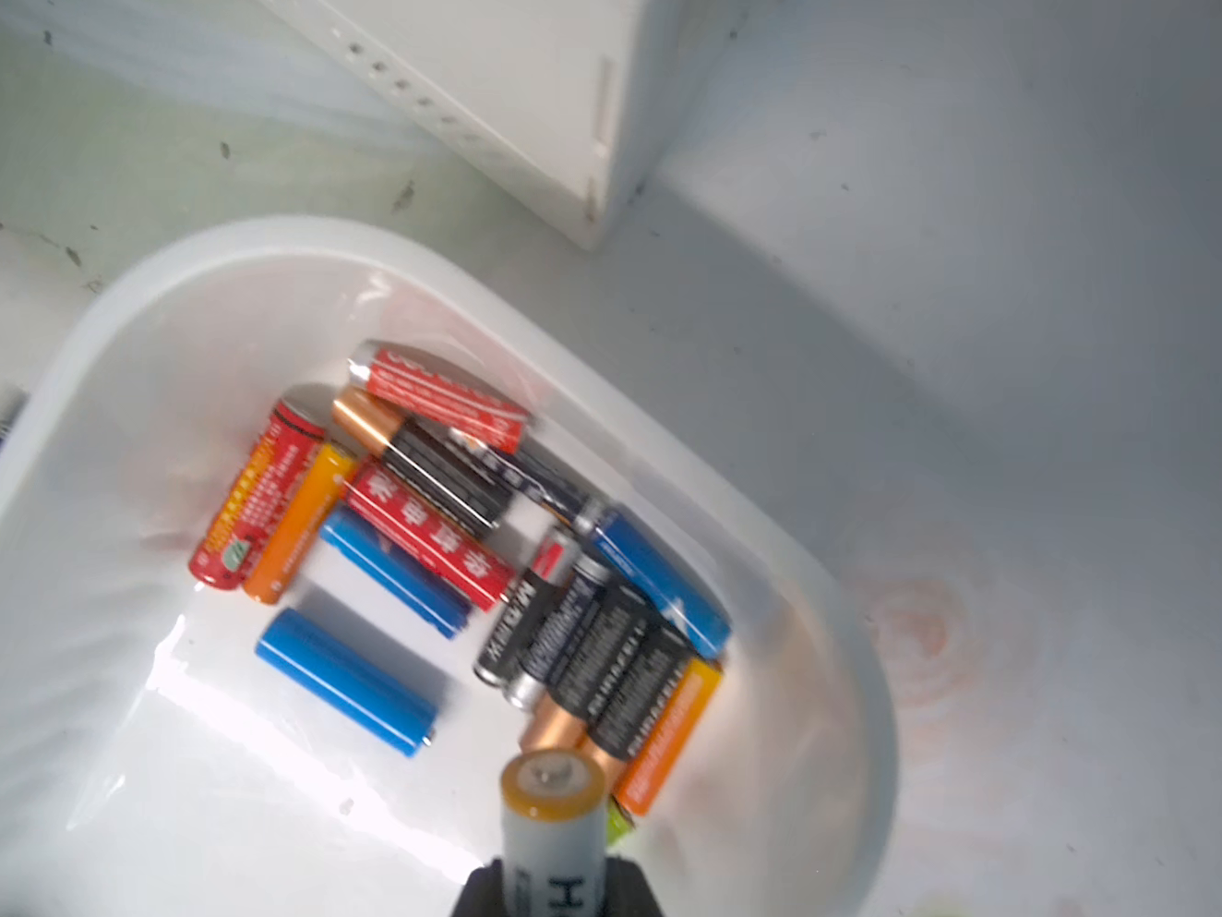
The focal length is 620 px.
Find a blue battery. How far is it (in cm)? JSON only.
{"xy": [300, 649], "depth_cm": 16.3}
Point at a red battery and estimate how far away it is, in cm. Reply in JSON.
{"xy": [263, 488], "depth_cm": 15.4}
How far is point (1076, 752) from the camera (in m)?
0.175
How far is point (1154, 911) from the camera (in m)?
0.180
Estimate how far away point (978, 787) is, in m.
0.177
